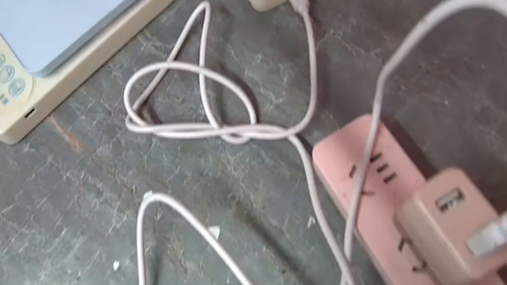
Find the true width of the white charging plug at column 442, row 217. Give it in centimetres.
I'd say 3.8 centimetres.
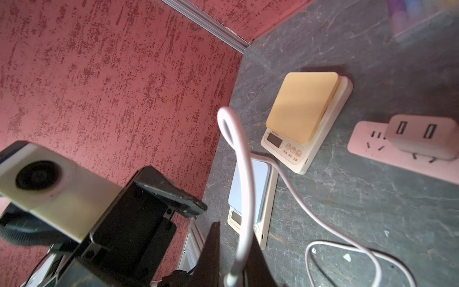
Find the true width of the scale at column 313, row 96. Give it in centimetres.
I'd say 13.2 centimetres.
